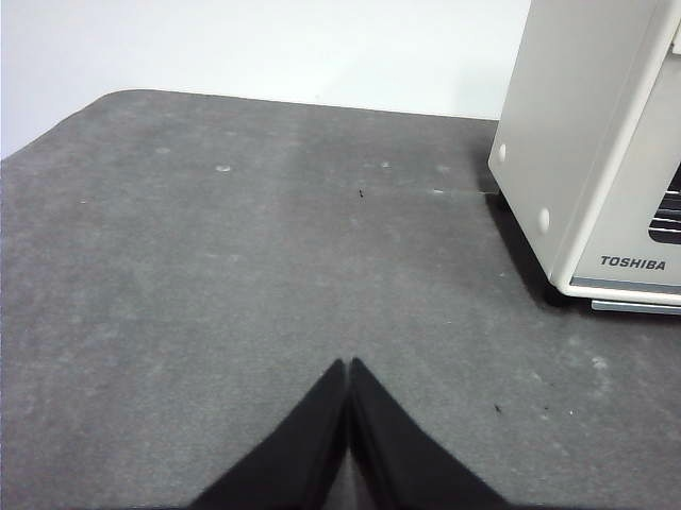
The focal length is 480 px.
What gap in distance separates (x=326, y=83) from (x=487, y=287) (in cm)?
45.4

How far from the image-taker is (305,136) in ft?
1.978

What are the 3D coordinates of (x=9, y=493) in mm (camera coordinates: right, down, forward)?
(-146, 103, 206)

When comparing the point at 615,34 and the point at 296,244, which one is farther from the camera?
the point at 296,244

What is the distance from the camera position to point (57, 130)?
0.553m

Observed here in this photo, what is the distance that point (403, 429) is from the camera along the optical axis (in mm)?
85

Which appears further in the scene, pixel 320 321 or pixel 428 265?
pixel 428 265

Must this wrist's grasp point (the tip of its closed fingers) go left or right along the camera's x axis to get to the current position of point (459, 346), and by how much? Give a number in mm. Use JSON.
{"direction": "right", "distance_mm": 69}

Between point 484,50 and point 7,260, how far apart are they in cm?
61.9

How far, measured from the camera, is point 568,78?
32.2 centimetres

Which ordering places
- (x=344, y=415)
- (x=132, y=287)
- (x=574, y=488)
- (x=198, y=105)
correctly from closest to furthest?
(x=344, y=415), (x=574, y=488), (x=132, y=287), (x=198, y=105)

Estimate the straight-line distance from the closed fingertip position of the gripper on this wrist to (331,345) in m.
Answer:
0.177

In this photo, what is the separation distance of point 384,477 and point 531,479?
197 millimetres

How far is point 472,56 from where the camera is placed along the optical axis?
0.683 meters

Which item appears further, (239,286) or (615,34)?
(239,286)

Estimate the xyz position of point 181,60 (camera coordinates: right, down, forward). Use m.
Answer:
(-0.233, -0.273, 0.678)

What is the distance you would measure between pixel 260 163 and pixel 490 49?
0.382 m

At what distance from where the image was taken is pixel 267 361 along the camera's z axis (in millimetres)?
283

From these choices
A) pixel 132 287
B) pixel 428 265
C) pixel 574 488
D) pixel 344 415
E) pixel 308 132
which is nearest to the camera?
pixel 344 415

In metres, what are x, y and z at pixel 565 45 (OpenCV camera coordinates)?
(0.148, -0.143, 0.330)

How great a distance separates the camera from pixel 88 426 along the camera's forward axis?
0.238m

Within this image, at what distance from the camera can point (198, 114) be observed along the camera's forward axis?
2.100 ft

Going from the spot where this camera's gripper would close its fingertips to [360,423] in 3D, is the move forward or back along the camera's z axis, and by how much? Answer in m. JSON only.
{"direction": "back", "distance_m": 0.032}

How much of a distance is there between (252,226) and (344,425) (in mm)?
318

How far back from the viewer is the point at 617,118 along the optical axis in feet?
0.853

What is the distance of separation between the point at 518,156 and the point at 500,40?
0.351 m

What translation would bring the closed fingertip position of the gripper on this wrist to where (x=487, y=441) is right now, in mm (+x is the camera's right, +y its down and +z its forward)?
(71, 66, 127)
